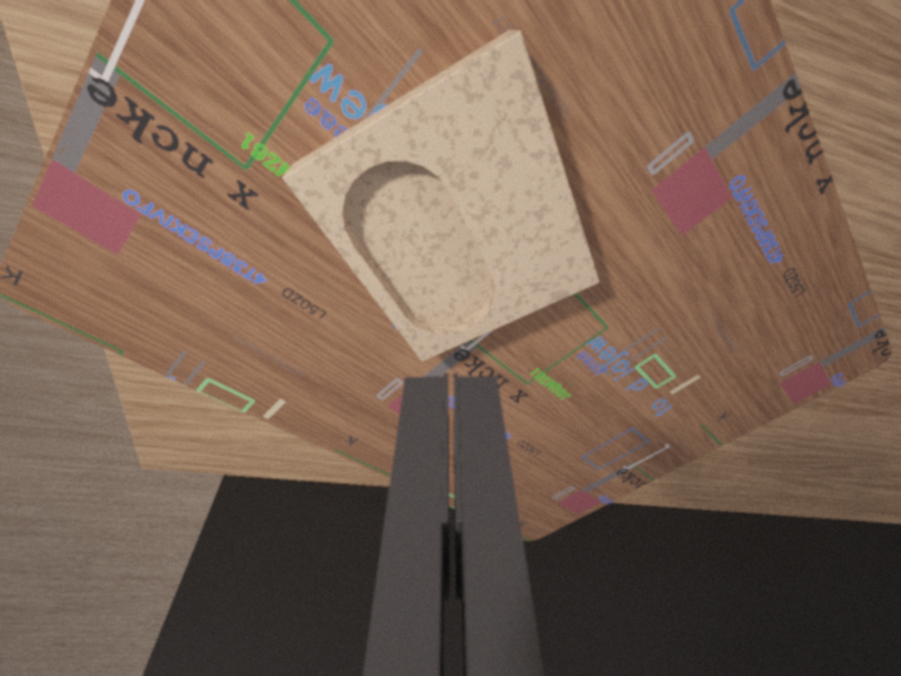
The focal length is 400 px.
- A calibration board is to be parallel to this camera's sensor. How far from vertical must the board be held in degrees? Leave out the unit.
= 52
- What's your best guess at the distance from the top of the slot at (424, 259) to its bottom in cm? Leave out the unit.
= 1
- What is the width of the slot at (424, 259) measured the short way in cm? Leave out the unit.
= 5
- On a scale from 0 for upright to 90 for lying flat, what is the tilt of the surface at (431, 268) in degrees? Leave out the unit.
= 90
